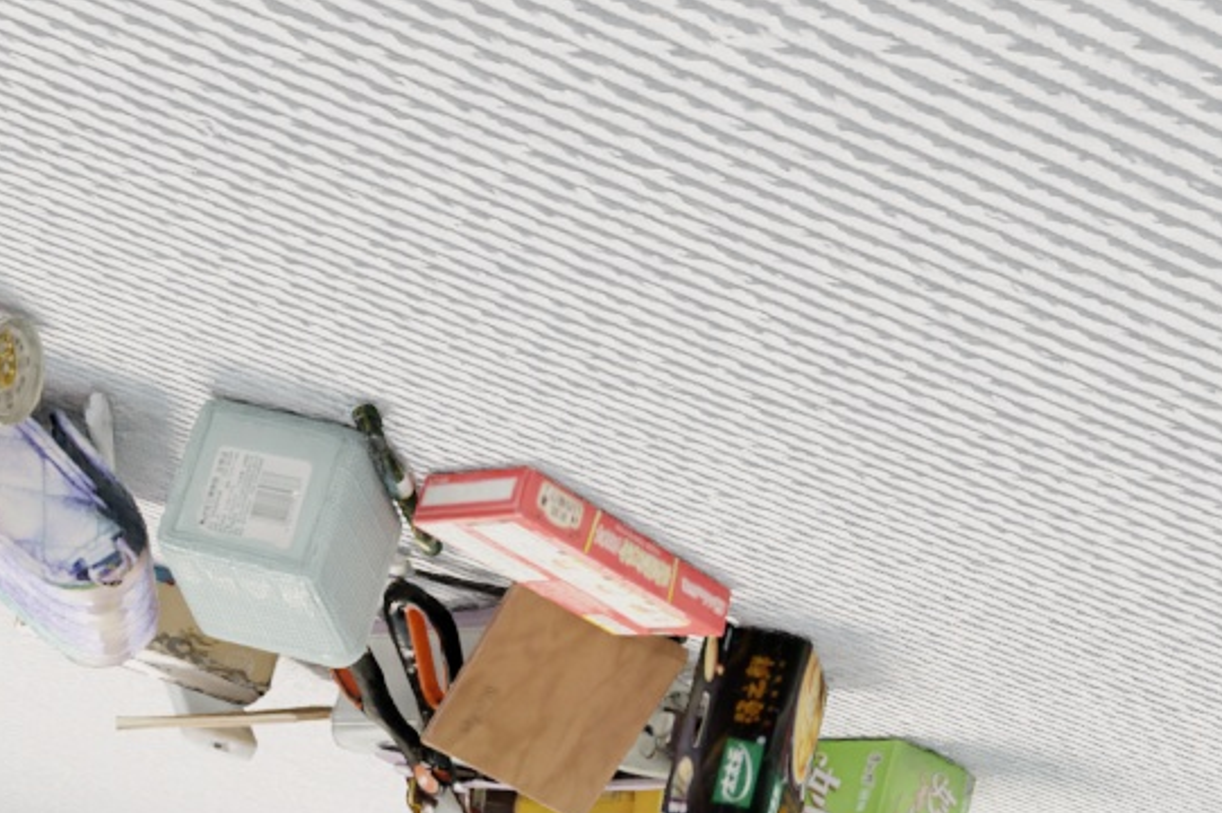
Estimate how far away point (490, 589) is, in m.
1.105
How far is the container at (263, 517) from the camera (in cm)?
98.0
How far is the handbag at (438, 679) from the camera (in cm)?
122.8
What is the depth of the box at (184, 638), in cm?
133.8
